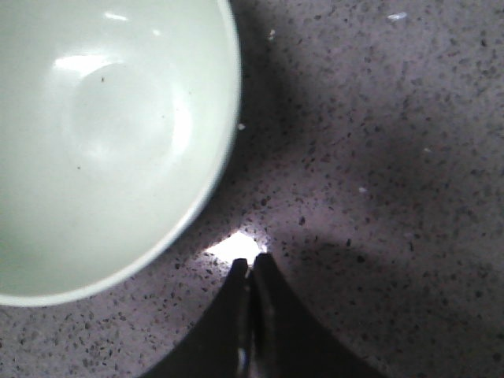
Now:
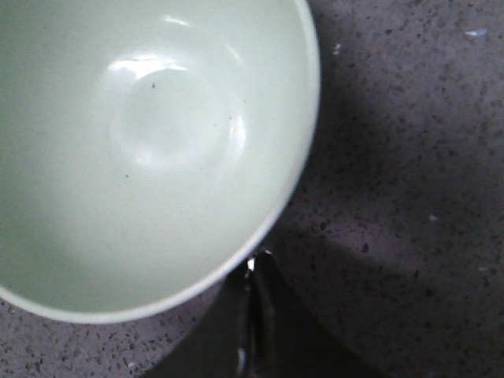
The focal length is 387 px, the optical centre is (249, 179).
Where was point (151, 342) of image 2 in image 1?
[105, 320]
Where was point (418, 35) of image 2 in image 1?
[345, 20]
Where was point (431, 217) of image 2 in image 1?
[360, 189]
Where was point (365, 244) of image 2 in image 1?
[302, 217]
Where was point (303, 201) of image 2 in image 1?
[245, 180]
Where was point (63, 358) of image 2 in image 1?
[21, 341]
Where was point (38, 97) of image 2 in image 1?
out of view
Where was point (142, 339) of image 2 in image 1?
[97, 318]
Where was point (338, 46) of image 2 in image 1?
[272, 31]
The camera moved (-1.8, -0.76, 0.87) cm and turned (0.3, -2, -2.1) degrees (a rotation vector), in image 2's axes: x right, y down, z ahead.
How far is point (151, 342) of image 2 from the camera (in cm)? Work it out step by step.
Same point in image 1: (105, 320)
Lens distortion: small
Corrected for the turn = (105, 320) rotated by (-0.3, 2, 2.1) degrees = (115, 315)
Disparity in x = 115 - 151 = -36 px
Pixels from centre = 115 - 249 = -134 px
Depth = (focal length · move right - pixels from centre · move ahead) / disparity = (387 · (-1.8) - (-134) · 0.87) / (-36) = (-696.6 - (-116.58)) / (-36) = -580.02 / (-36) = 16.1 cm
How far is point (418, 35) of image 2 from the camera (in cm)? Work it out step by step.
Same point in image 1: (345, 20)
Lens distortion: small
Corrected for the turn = (345, 20) rotated by (-0.3, 2, 2.1) degrees = (365, 25)
Disparity in x = 365 - 418 = -53 px
Pixels from centre = 365 - 249 = 116 px
Depth = (focal length · move right - pixels from centre · move ahead) / disparity = (387 · (-1.8) - 116 · 0.87) / (-53) = (-696.6 - 100.92) / (-53) = -797.52 / (-53) = 15.0 cm
